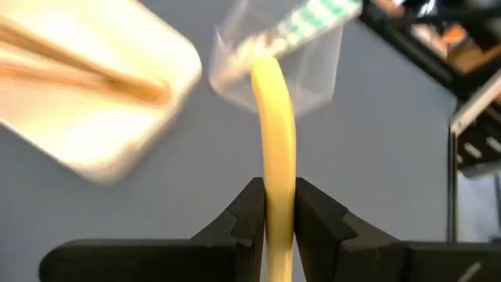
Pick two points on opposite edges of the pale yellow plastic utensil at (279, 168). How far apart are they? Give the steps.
True size: about 1.1 cm
Endpoints: (264, 170), (295, 167)
Size in the image = sqrt((295 - 264)^2 + (170 - 167)^2) = 31 px
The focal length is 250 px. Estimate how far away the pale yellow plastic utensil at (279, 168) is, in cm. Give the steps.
Depth = focal length * true size / size in the image = 250 * 1.1 / 31 = 8.9 cm
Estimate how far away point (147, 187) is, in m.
0.244
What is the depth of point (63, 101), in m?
0.240
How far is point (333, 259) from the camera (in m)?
0.063
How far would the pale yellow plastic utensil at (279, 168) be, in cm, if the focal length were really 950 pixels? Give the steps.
Depth = focal length * true size / size in the image = 950 * 1.1 / 31 = 33.7 cm
